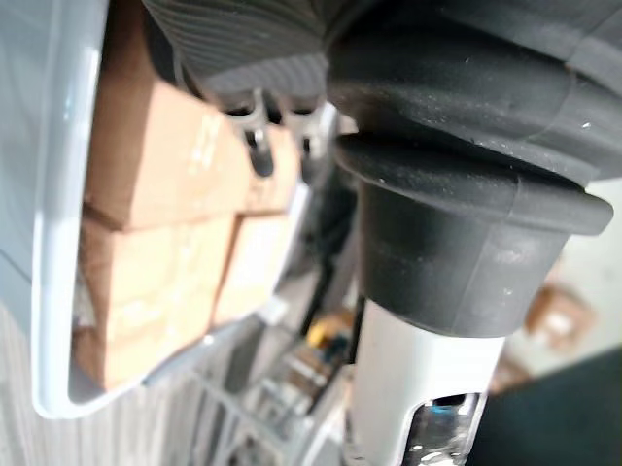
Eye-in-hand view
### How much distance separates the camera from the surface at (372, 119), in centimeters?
about 6.7cm

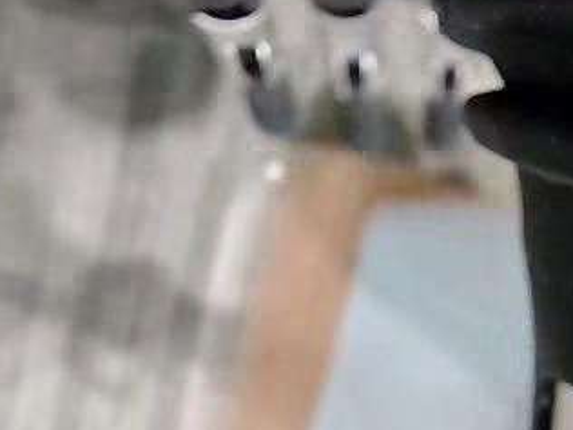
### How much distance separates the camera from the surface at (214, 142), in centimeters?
about 68.2cm

